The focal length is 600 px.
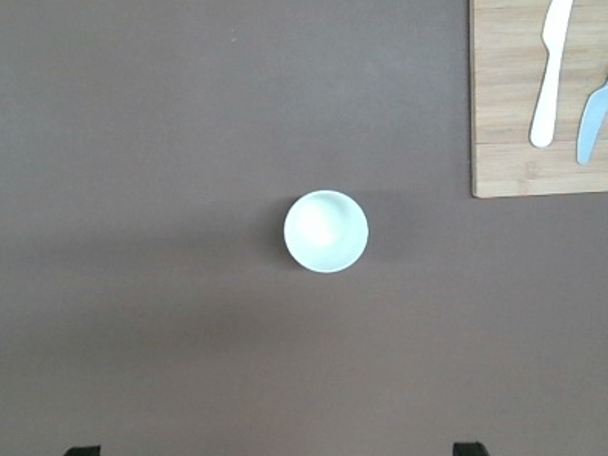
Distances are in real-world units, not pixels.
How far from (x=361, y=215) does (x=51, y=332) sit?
1.171 ft

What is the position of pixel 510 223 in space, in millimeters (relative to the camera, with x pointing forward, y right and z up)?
(628, 220, 5)

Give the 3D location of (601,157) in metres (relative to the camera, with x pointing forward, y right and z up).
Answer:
(0.612, 0.310, 0.074)

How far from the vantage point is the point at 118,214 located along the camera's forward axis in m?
0.625

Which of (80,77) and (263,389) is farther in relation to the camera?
(263,389)

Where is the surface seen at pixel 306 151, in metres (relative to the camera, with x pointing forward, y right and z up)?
(0.617, 0.003, 0.079)

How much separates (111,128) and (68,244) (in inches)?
5.17

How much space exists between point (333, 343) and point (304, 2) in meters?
0.356

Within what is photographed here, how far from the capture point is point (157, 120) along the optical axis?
612 mm

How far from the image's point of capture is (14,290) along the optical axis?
63.6 centimetres

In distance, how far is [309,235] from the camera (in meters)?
0.602

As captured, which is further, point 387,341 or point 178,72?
point 387,341

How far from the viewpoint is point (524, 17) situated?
593 mm

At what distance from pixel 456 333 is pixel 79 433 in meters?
0.432

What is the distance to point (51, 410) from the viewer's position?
654mm

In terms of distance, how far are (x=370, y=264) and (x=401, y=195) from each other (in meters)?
0.080

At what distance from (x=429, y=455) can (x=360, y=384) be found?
117 millimetres

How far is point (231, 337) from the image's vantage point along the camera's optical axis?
64.4 centimetres

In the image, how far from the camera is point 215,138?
615mm

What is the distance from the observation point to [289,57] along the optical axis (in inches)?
23.77
